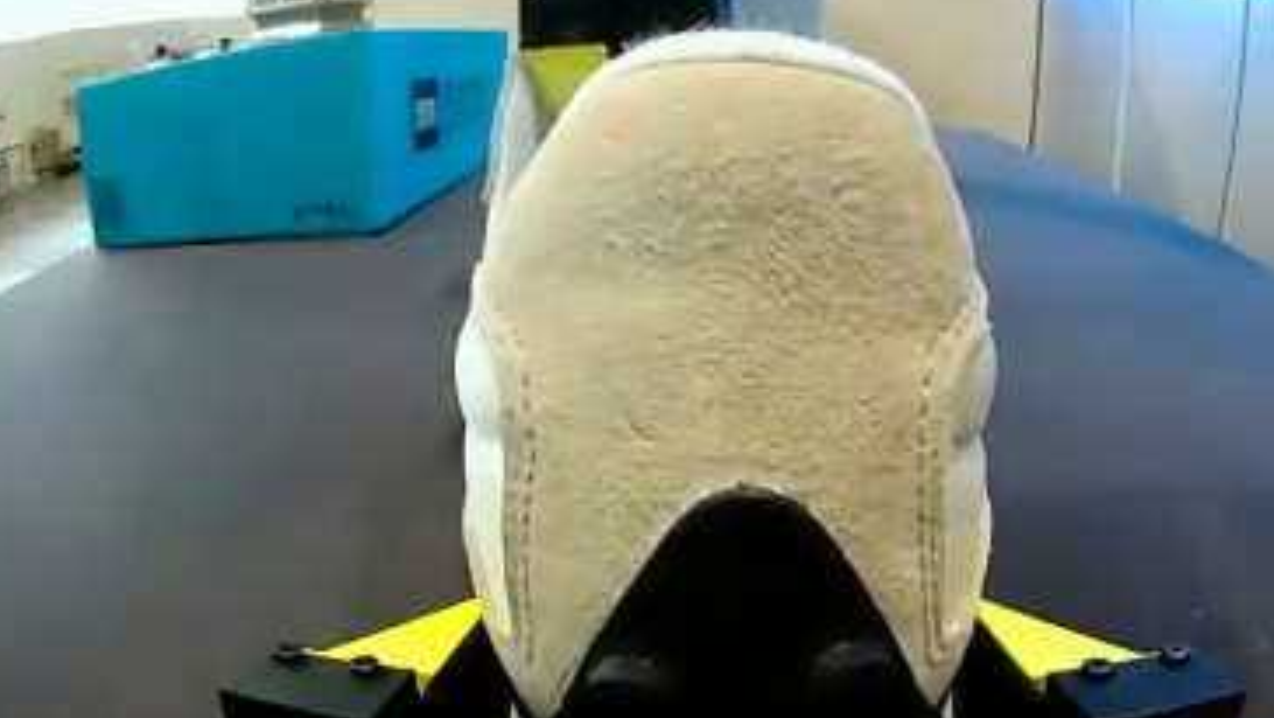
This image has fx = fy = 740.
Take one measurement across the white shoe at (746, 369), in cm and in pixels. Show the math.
True size ≈ 6.2 cm
Edge pixels: (460, 382), (991, 358)
Apparent size = √((991 − 460)² + (382 − 358)²) = 532 px
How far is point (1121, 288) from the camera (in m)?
0.385
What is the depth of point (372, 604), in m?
0.154
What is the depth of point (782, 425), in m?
0.078
